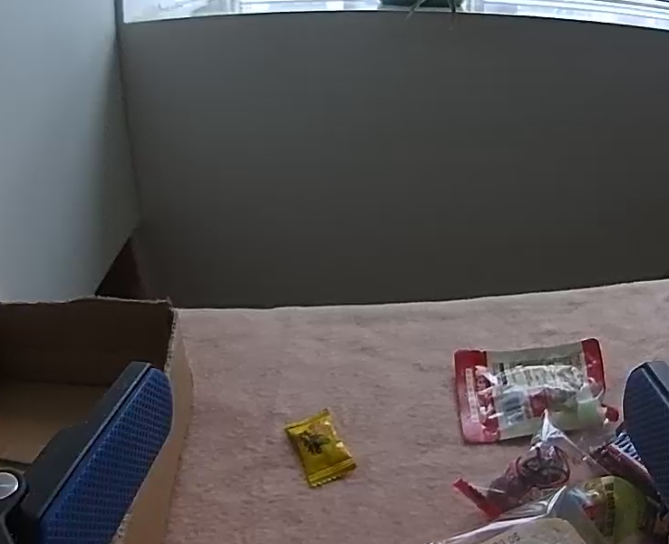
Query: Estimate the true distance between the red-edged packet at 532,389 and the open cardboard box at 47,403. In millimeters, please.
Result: about 319mm
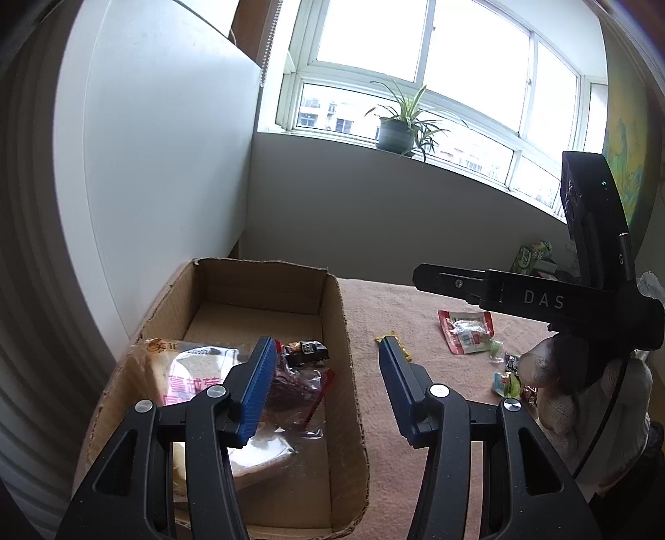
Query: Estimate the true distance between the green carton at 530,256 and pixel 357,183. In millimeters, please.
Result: about 790mm
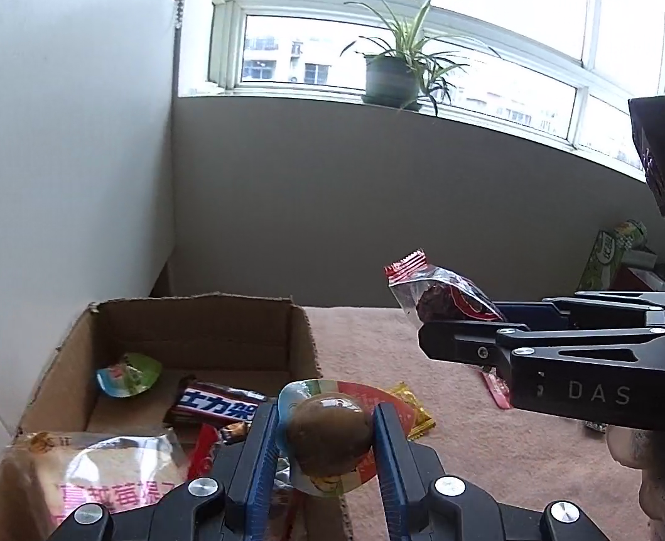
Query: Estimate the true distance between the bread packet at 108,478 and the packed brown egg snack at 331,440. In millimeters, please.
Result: about 117mm
